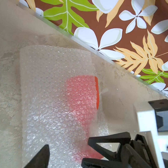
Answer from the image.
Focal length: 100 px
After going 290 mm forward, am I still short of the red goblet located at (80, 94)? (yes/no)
no
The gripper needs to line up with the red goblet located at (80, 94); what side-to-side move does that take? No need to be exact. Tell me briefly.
Approximately 16 mm to the left.
